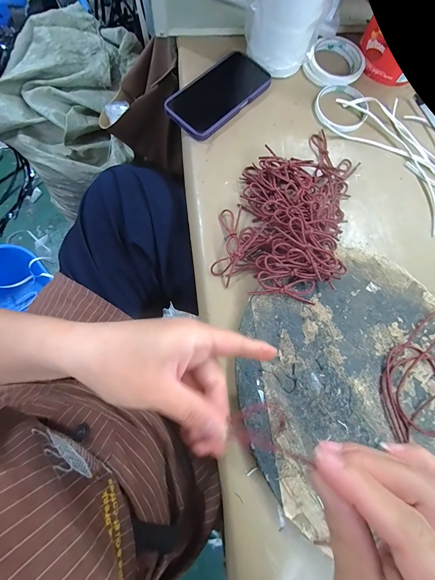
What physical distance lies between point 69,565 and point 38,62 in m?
0.960

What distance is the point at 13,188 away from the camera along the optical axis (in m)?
1.030

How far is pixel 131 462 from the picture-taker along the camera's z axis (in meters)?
0.302

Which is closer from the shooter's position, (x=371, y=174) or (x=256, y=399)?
(x=256, y=399)

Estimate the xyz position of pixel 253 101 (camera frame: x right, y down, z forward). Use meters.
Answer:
(0.054, -0.285, 0.398)

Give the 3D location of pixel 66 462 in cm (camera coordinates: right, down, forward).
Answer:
(-14.3, 16.4, 25.1)

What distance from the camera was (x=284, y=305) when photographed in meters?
0.320

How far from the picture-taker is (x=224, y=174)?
369 mm

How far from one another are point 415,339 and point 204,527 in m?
0.368

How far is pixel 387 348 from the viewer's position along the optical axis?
0.316m

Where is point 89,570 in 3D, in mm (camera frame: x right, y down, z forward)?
(-91, 198, 186)

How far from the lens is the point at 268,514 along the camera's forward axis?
0.927 ft

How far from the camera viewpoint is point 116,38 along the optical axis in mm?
722

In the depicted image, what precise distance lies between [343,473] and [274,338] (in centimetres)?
19.3

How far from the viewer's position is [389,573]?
11.9 cm

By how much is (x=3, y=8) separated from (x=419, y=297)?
1707 mm

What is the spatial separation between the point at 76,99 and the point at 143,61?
0.247 meters

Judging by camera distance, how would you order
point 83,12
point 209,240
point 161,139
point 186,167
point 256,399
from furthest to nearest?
point 83,12
point 161,139
point 186,167
point 209,240
point 256,399

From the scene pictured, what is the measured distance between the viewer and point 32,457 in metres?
0.213

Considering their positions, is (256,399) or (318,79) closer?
(256,399)

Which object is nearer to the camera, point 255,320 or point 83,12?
point 255,320

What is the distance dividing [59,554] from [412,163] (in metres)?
0.573

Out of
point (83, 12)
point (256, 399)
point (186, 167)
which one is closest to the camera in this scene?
point (256, 399)
